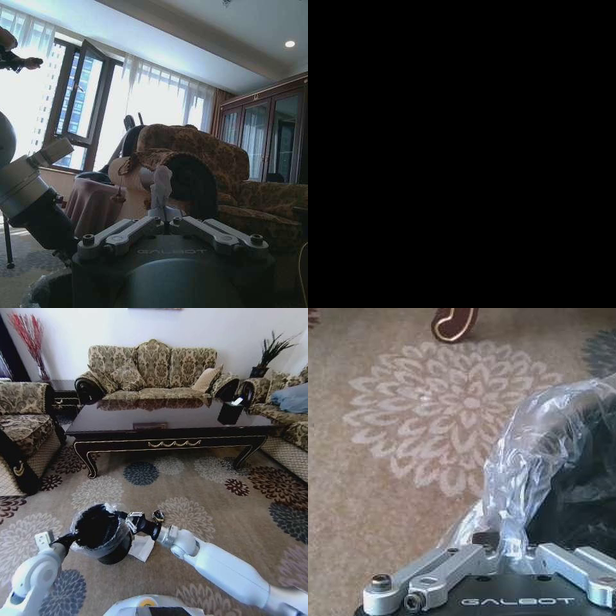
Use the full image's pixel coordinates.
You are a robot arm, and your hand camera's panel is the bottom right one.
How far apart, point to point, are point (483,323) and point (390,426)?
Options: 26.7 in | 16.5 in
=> 16.5 in
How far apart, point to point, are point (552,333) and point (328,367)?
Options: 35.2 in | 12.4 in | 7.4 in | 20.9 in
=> 20.9 in
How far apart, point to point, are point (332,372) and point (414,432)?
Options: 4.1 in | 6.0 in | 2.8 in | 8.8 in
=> 8.8 in
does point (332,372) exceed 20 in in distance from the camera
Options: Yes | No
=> Yes
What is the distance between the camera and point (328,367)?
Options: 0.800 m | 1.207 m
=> 0.800 m
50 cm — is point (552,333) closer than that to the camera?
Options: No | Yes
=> No
